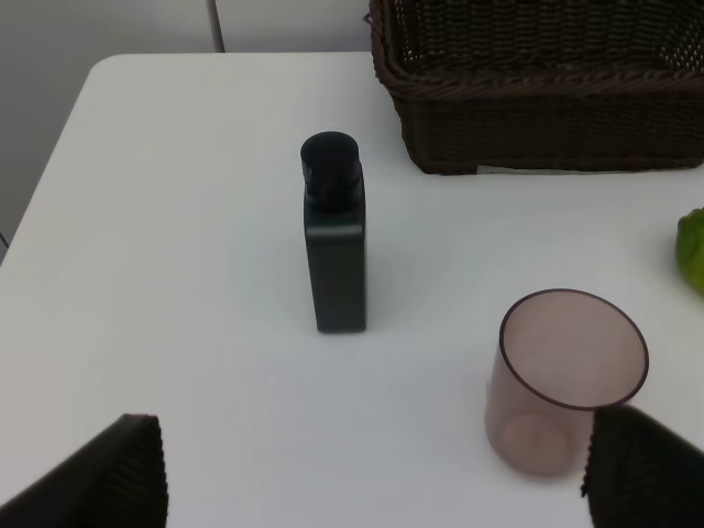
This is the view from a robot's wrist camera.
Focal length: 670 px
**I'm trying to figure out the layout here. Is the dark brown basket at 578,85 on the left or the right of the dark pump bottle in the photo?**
right

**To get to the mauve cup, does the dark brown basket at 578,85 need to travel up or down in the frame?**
down

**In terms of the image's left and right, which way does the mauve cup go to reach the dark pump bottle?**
left

